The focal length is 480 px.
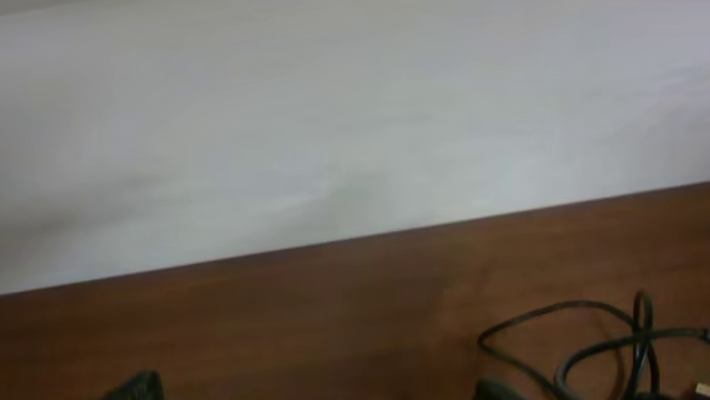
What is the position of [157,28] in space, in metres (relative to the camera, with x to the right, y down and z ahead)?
(-0.141, -0.122, 0.342)

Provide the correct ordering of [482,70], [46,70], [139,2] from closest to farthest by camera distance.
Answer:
[139,2], [46,70], [482,70]

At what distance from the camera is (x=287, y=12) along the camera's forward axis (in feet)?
1.15

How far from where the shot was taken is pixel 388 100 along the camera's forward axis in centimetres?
43.9

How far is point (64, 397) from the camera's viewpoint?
514 millimetres

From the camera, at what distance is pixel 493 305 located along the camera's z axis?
1.852ft

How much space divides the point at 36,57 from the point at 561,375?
1.841ft

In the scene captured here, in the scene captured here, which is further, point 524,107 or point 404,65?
point 524,107

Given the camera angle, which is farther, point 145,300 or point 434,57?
point 145,300

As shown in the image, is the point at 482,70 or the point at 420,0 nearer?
the point at 420,0

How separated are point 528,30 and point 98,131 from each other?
37.0 centimetres

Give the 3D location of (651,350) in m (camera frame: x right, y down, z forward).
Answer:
(0.322, 0.164, 0.529)

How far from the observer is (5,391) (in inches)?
20.48

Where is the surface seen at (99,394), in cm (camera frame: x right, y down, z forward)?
(-29.0, 22.1, 51.6)

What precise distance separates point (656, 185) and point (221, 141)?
0.55 metres

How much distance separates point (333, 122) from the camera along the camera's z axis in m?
0.45

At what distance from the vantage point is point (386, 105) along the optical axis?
444mm

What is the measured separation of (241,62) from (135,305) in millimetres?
363

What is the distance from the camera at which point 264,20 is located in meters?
0.35

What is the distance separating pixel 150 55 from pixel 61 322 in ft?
1.30

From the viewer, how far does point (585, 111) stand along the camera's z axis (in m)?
0.50

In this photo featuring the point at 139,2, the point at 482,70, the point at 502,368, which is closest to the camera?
the point at 139,2

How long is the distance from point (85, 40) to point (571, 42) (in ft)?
1.26
